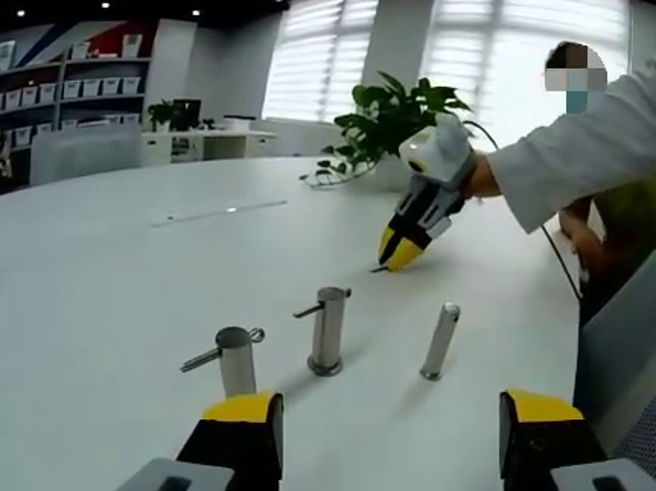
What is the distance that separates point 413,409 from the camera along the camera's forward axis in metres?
0.19

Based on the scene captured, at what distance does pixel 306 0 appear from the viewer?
3.31 metres

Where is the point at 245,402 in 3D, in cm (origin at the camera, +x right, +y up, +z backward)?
(-2.8, -4.9, -9.1)

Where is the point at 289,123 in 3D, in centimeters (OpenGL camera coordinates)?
(-49.7, 145.6, -366.7)

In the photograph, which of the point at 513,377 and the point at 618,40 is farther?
the point at 618,40

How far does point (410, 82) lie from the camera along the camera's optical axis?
8.264ft

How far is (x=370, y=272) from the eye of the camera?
0.39 metres

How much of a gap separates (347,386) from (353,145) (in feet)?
2.51

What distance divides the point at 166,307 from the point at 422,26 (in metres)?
3.03

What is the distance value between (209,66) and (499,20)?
4.57 meters

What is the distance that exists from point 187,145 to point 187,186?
12.245 ft

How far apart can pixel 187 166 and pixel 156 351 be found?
36.23 inches

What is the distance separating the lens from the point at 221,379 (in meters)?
0.20

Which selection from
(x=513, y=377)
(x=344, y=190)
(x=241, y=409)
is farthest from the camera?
(x=344, y=190)

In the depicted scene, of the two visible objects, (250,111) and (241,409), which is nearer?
(241,409)

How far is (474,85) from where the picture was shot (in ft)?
7.10

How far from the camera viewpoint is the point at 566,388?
19.9 centimetres

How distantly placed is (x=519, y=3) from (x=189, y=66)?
470.3cm

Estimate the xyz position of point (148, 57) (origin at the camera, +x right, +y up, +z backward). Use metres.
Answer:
(-2.869, 2.794, -3.691)

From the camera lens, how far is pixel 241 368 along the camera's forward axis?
156 mm

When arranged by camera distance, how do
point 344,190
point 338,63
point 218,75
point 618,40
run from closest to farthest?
point 344,190
point 618,40
point 338,63
point 218,75

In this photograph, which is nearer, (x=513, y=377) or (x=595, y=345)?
(x=513, y=377)

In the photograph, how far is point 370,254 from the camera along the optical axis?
0.45 m
